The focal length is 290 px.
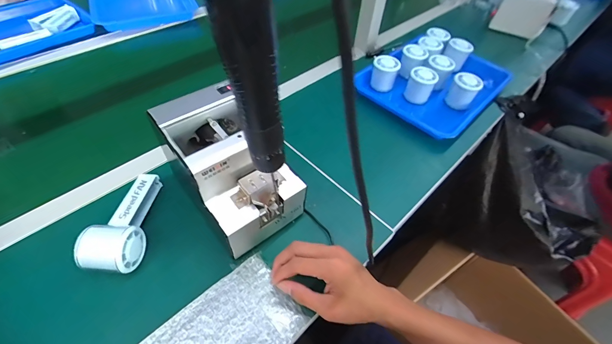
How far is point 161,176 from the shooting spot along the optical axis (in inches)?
18.17

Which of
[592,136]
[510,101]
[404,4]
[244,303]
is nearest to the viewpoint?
[244,303]

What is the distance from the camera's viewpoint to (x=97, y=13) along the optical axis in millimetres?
765

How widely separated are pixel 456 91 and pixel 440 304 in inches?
32.20

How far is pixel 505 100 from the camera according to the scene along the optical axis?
0.666 meters

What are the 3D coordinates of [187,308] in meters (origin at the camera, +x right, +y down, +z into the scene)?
(-0.147, 0.170, 0.364)

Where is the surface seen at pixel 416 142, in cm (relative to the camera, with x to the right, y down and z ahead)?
(21.9, -5.9, 58.1)

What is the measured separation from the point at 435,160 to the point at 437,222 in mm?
318

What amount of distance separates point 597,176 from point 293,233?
84.8 cm

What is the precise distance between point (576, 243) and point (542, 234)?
15.8 cm

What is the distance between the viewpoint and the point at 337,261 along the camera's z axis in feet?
1.104

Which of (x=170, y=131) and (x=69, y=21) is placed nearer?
(x=170, y=131)

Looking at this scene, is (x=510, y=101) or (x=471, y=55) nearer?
(x=510, y=101)

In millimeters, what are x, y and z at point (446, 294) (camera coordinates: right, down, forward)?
(522, 454, 1090)

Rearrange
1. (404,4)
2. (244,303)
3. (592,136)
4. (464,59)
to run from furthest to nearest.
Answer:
(404,4) > (592,136) > (464,59) > (244,303)

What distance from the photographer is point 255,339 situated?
1.132 feet

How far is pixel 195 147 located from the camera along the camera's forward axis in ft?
1.387

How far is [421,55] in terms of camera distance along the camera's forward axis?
66.3 cm

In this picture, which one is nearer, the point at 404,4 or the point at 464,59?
the point at 464,59

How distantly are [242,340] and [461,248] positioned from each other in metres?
0.713

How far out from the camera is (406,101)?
0.651 m

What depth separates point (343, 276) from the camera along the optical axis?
331mm

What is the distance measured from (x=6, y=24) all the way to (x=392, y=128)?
1135mm
